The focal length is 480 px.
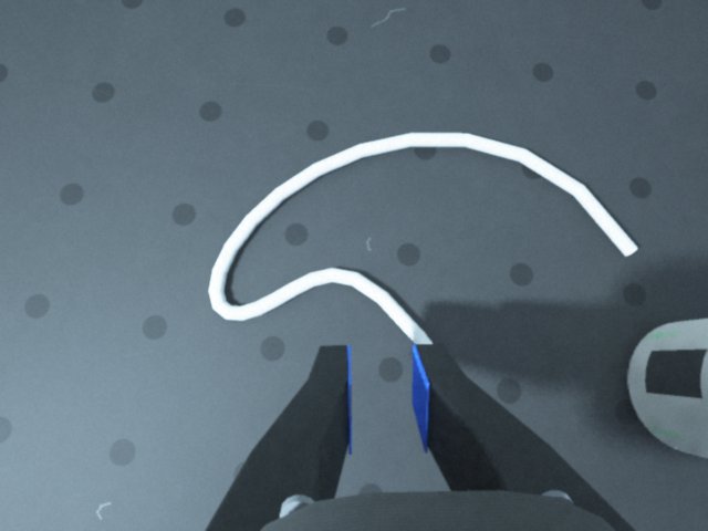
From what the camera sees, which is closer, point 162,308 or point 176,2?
point 162,308

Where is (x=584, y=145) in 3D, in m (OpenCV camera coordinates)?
(0.108, -0.056, 0.222)

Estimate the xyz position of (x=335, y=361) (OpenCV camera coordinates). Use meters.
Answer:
(-0.005, 0.028, 0.137)

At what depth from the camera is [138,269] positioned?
20.4cm

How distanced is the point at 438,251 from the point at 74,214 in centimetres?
16.0

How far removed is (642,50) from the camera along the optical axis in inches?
9.17

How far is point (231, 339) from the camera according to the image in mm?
200

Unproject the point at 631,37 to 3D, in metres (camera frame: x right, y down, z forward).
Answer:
(0.136, -0.112, 0.234)

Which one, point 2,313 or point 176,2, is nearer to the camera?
point 2,313

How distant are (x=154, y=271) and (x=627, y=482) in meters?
0.21

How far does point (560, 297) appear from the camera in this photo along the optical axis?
20.8 centimetres

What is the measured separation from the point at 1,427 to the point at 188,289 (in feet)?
0.29

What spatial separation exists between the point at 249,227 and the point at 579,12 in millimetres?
193

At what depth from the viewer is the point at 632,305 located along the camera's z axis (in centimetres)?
20.8

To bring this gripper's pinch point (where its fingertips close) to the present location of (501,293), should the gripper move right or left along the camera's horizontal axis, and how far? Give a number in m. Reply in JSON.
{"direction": "right", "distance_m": 0.055}

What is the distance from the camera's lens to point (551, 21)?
0.23m

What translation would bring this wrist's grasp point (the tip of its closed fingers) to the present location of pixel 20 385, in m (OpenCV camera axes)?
(-0.144, 0.014, 0.042)

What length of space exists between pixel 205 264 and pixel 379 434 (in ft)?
0.34

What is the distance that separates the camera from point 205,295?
20.3cm

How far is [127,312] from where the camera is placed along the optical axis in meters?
0.20

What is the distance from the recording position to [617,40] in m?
0.23

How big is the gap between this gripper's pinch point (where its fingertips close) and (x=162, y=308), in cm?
10.4

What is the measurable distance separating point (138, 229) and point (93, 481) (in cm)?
10.3
